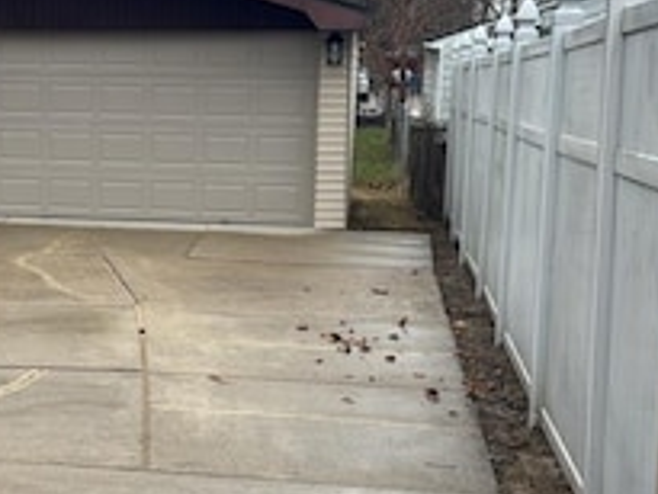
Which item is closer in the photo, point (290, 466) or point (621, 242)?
point (621, 242)

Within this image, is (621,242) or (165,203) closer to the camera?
(621,242)

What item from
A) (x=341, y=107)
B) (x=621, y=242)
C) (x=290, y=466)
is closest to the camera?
(x=621, y=242)

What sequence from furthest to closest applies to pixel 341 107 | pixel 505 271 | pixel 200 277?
pixel 341 107 > pixel 200 277 > pixel 505 271

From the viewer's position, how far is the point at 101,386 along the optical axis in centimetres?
758

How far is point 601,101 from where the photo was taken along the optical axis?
17.1 ft

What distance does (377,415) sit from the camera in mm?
7298

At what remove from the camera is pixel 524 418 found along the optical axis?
7355mm

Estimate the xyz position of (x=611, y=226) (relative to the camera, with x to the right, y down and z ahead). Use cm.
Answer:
(92, -6, 487)

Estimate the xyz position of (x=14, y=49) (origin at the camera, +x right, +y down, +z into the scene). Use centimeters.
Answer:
(-374, -237, 1652)

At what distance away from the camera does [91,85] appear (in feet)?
54.3

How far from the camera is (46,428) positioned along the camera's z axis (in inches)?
260

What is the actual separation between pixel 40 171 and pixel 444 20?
2295 centimetres

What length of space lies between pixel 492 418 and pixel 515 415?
0.50ft

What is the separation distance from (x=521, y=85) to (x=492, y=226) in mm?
2021

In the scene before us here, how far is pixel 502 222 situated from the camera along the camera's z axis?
31.0 ft

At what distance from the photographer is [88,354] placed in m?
8.48

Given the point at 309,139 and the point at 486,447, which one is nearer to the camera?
the point at 486,447

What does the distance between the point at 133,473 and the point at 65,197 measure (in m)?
11.1

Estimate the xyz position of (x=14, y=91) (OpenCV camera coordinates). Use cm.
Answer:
(-375, -188, 1657)

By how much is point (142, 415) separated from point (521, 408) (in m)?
2.02

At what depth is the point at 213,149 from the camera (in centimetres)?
1645

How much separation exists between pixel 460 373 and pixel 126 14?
29.6 feet
